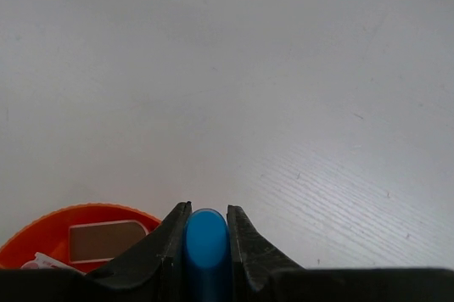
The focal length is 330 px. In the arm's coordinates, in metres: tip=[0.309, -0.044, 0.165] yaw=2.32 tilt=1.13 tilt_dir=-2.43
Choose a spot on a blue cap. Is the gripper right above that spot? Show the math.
Blue cap: pixel (208, 261)
Going straight down, the gripper lands at: (204, 234)
Offset right in the image ≈ -0.002 m
Offset up in the image ≈ -0.021 m
Image right, in the arm's axes = (cos(yaw), sin(yaw)) = (cos(2.32), sin(2.32)) = (-0.681, 0.732)
Image up, in the arm's axes = (-sin(yaw), cos(yaw)) = (-0.732, -0.681)
Move = offset right × image right + offset up × image up = -0.002 × (-0.681, 0.732) + (-0.021) × (-0.732, -0.681) = (0.017, 0.013) m
New position = tip + move = (0.309, -0.044) + (0.017, 0.013) = (0.326, -0.031) m
Length of the move = √(0.017² + 0.013²) = 0.021 m
Lined up (within 0.02 m)? 0.021 ≥ 0.02, so no
